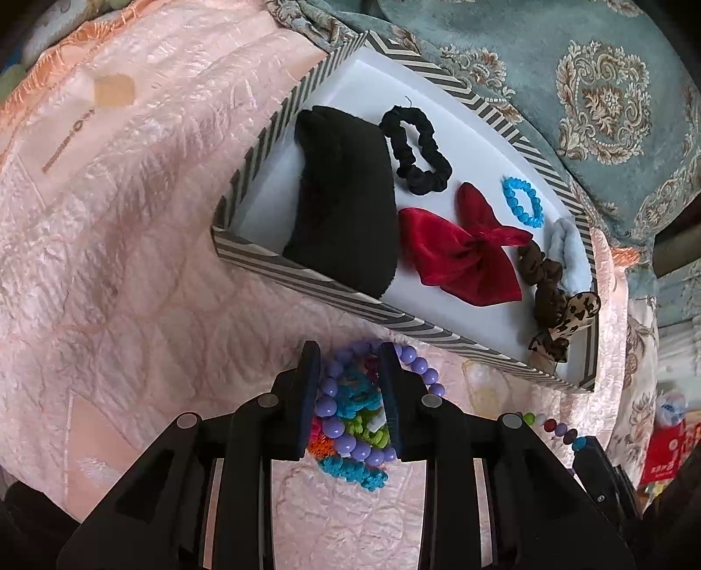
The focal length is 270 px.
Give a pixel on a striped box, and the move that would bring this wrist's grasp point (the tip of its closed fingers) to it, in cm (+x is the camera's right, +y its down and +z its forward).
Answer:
(307,274), offset (-1.3, -3.9, -3.8)

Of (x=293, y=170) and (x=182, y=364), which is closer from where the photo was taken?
(x=182, y=364)

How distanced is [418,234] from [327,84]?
123 millimetres

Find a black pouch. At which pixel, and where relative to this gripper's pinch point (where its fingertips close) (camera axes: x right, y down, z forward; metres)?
(346,201), offset (0.000, -0.072, -0.017)

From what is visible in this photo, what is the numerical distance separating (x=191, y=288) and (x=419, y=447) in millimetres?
107

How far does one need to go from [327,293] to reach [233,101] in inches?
5.10

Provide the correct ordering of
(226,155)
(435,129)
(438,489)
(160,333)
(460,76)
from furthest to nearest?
(460,76) → (435,129) → (226,155) → (160,333) → (438,489)

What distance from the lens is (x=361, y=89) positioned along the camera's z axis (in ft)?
0.570

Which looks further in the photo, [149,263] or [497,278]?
[497,278]

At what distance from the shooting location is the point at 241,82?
12.4cm

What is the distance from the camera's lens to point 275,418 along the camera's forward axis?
72 mm

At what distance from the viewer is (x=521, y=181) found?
219 mm

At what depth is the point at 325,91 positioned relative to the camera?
0.496 feet

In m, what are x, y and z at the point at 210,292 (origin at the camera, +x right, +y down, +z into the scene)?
(-0.060, 0.002, 0.108)

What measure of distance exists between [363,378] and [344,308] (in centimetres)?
3.3

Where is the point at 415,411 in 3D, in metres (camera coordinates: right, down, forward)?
(0.022, 0.039, 0.077)

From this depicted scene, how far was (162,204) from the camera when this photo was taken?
0.105 meters

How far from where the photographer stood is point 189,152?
0.111m

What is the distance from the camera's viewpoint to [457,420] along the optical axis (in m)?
0.068
